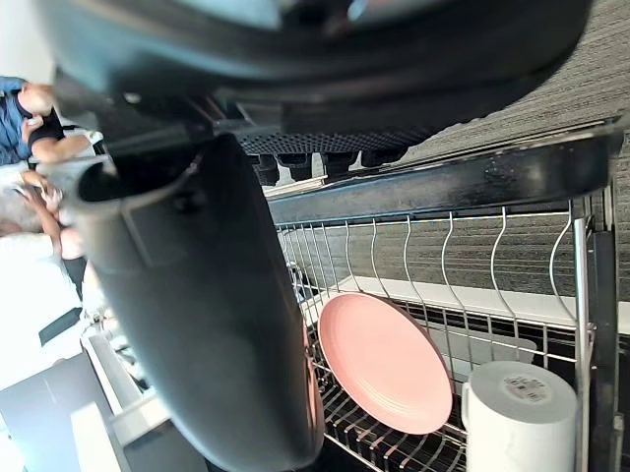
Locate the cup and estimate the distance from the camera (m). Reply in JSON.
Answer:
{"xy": [518, 413], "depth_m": 0.220}

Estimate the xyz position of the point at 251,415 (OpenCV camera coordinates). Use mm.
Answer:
(-14, 37, 62)

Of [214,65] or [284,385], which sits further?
[284,385]

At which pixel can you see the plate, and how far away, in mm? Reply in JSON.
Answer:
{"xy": [382, 362], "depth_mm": 403}

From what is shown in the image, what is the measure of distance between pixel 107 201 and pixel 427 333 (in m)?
0.350

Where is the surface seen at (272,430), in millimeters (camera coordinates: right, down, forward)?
(-10, 42, 65)

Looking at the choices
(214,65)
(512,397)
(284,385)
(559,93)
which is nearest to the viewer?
(214,65)

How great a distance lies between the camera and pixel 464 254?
2.587 ft

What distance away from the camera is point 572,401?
217 millimetres

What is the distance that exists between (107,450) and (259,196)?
21.13 inches

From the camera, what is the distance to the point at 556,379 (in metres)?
0.237

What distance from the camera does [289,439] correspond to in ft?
0.225

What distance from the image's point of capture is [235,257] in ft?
0.181

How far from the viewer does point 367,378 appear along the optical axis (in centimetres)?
42.8

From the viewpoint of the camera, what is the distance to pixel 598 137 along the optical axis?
8.5 cm

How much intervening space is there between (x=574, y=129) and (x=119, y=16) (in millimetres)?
115

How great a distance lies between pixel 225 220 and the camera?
0.176 feet

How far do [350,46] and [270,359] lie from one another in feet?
0.190

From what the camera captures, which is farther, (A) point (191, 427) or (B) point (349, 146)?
(B) point (349, 146)
